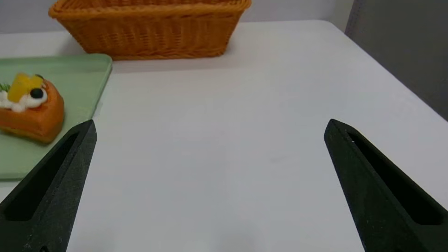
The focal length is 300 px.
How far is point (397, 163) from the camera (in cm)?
28.2
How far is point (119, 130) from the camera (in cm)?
33.9
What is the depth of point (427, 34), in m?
0.693
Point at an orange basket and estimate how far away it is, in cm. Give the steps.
Pixel: (149, 19)
Edges: (59, 22), (240, 15)
Span in the image = sqrt((240 - 59)^2 + (22 - 15)^2) = 181 px
True span: about 25.6 cm
Distance = focal length * true span / span in the image = 300 * 25.6 / 181 = 42.4 cm
